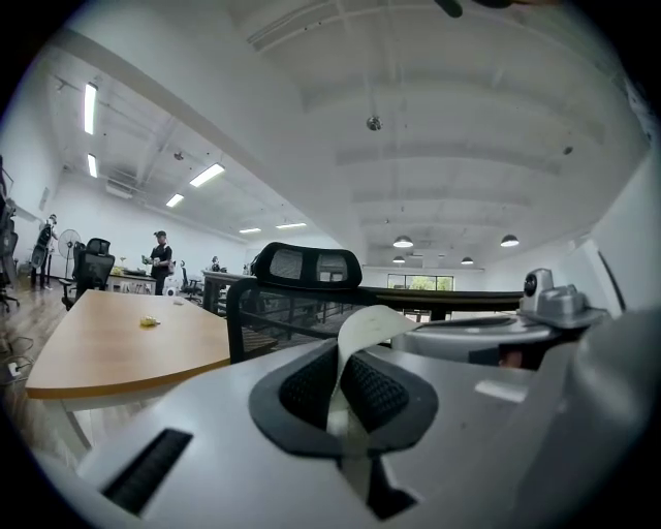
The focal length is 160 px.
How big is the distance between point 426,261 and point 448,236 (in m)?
1.363

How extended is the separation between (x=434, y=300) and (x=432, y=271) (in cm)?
662.2

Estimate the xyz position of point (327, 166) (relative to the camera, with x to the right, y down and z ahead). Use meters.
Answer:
(-0.082, -1.868, 2.742)

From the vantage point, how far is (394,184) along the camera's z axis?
11.171 ft

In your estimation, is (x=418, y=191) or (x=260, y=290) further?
(x=418, y=191)

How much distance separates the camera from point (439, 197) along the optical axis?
3.479 m

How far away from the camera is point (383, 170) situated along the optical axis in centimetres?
306.9

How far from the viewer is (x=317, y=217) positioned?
2.700 meters

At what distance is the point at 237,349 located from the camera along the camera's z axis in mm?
406

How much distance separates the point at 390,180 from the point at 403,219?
1715mm

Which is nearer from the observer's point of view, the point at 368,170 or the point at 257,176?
the point at 257,176

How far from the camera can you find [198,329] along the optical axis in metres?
0.553

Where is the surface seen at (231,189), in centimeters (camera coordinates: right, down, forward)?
(-275.7, -203.2, 363.8)

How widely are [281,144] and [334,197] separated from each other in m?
1.712

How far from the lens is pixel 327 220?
307.5cm

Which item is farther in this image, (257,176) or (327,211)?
(327,211)

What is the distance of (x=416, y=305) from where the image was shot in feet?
1.788
